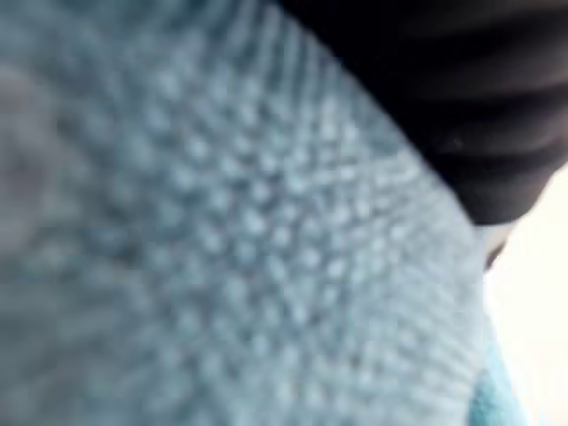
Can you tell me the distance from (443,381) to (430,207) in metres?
0.047

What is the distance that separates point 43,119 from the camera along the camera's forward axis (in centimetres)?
3.8

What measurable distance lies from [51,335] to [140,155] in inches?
1.10

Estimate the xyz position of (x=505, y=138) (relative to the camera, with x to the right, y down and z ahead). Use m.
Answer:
(0.057, -0.022, 0.070)

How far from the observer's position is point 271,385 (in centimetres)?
4.4

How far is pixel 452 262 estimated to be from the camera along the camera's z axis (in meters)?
0.081

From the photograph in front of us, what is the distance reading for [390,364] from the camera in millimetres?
57

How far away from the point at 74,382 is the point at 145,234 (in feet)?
0.078

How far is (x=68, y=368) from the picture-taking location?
35 mm

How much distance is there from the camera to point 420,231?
0.170 ft

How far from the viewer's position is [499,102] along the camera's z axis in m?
0.064

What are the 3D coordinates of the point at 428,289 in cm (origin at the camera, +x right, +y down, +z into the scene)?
(3.5, 1.7, 6.8)

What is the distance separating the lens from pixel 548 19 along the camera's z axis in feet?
0.172

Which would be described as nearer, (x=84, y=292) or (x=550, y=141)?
(x=84, y=292)

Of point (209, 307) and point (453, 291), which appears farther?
point (453, 291)

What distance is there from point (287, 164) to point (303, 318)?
28 millimetres

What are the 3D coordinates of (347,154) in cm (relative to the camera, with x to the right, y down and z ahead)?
(0.9, -1.0, 4.2)

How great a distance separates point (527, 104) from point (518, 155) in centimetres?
1.6

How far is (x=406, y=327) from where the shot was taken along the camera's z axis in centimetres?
6.2

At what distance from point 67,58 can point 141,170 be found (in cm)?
1.4
